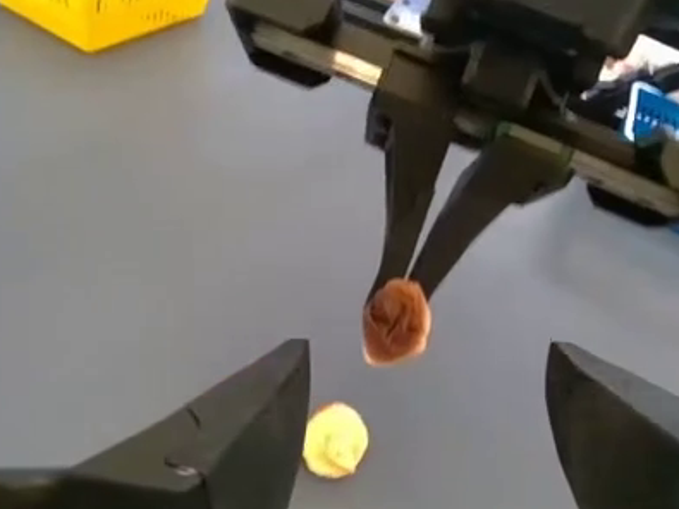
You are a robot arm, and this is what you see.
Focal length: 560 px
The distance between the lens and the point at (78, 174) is 31.1 centimeters.
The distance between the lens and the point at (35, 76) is 36.3 centimeters.
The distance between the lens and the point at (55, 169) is 31.0 centimeters.
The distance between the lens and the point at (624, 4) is 13.1 centimeters.
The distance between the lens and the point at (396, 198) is 18.9 centimeters.
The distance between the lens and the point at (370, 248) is 32.6 centimeters.
